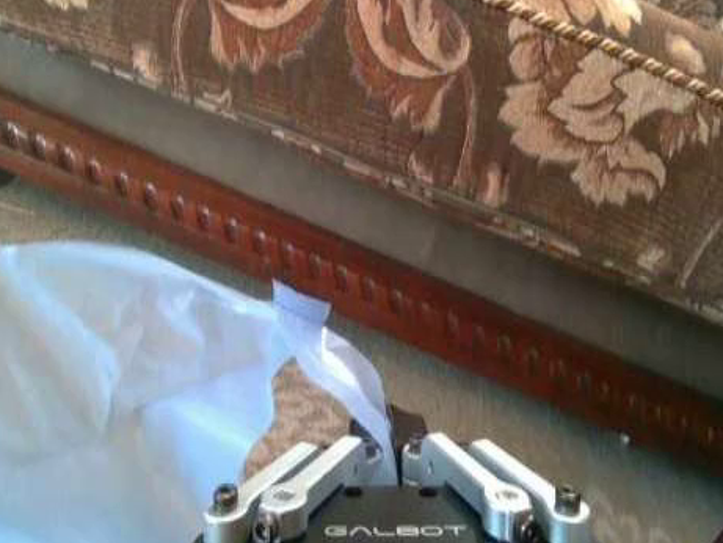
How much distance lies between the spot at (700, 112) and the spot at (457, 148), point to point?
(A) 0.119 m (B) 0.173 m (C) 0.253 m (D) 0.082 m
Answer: C
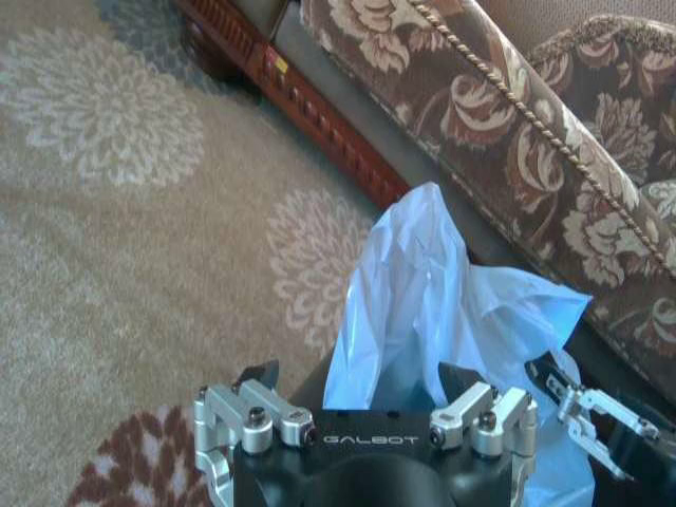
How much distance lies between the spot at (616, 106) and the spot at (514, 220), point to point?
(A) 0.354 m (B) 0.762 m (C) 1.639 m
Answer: B
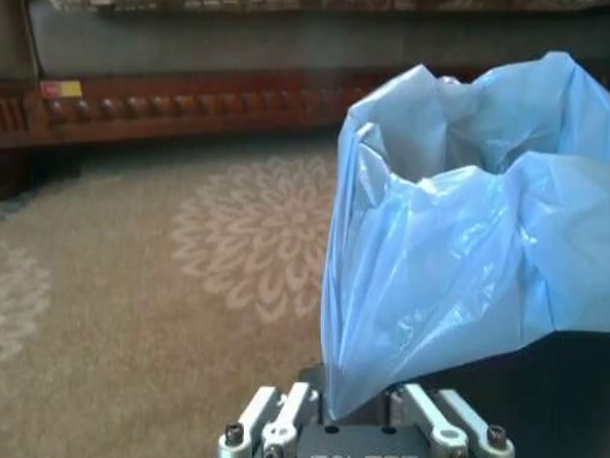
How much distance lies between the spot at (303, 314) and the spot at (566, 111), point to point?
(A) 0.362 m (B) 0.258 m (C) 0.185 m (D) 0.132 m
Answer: A
